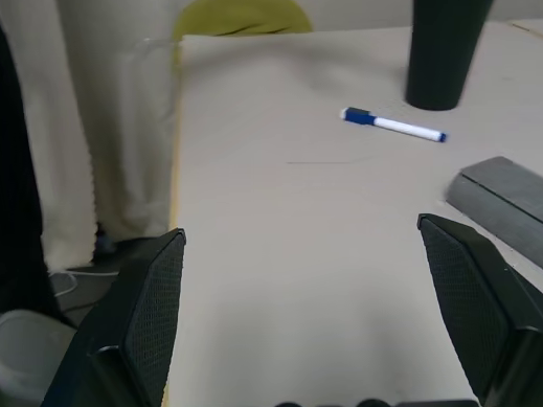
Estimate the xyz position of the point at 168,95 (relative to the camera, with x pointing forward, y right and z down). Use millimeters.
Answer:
(1222, -302, -317)

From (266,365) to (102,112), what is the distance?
118.1cm

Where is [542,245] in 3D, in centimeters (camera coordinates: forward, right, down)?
(25.0, 16.8, 2.6)

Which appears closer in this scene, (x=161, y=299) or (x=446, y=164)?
(x=161, y=299)

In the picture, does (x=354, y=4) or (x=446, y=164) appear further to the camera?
(x=354, y=4)

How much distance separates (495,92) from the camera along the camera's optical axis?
49.7 cm

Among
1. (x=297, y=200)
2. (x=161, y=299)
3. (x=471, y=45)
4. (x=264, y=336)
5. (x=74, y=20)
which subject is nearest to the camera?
(x=161, y=299)

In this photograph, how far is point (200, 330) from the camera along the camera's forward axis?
0.223 m

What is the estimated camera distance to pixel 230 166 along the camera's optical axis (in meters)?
0.367

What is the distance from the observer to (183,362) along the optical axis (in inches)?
8.12

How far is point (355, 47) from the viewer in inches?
26.04

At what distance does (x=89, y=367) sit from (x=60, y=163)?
1.252m

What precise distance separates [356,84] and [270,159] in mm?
219

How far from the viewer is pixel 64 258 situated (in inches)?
52.05

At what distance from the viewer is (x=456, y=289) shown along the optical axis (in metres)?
0.104

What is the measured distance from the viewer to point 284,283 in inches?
9.88

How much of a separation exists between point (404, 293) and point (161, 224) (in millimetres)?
1305

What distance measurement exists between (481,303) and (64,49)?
3.882ft

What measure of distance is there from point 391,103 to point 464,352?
0.420 metres

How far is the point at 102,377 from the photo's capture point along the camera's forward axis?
7.9 cm

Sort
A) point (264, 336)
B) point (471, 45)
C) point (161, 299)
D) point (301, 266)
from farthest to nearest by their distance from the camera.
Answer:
point (471, 45), point (301, 266), point (264, 336), point (161, 299)

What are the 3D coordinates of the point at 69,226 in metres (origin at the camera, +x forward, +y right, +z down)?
(1.278, -0.629, 0.072)

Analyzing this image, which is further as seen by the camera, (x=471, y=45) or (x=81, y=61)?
(x=81, y=61)
